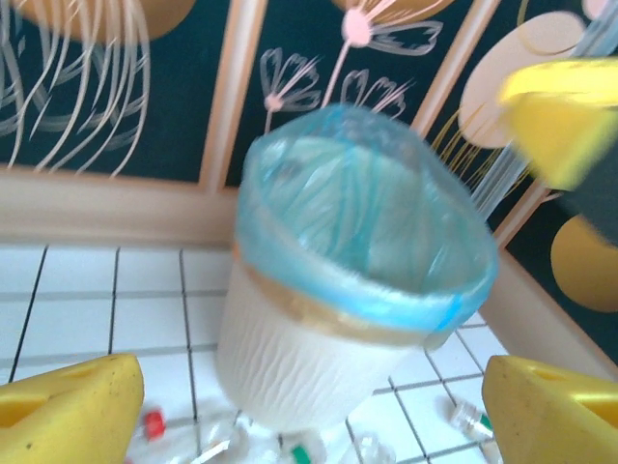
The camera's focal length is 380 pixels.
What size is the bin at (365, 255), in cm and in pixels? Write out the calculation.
Actual span: about 35.8 cm
Edge pixels: (218, 345), (442, 166)
Span in pixels = sqrt((442 - 218)^2 + (345 - 166)^2) = 287 px
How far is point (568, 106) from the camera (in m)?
0.14
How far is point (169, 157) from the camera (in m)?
0.59
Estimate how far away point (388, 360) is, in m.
0.36
